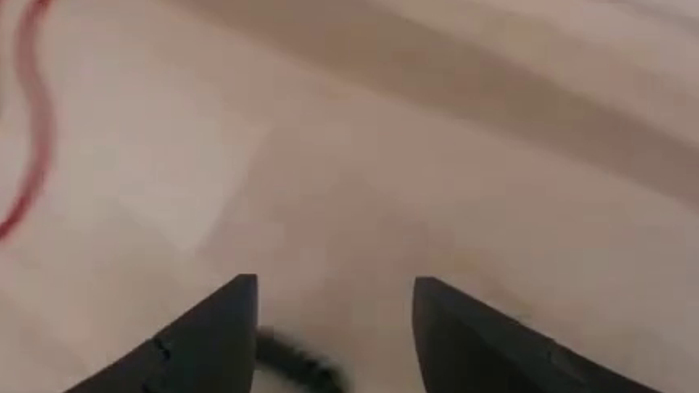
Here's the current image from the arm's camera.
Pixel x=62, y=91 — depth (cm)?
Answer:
16.8
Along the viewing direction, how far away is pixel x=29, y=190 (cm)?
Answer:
16.4
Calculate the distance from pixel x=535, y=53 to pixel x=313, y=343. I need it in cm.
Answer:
9.9
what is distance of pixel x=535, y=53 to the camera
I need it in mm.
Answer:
146
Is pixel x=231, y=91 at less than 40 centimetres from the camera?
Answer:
yes
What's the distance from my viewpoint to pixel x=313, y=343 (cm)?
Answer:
14.3
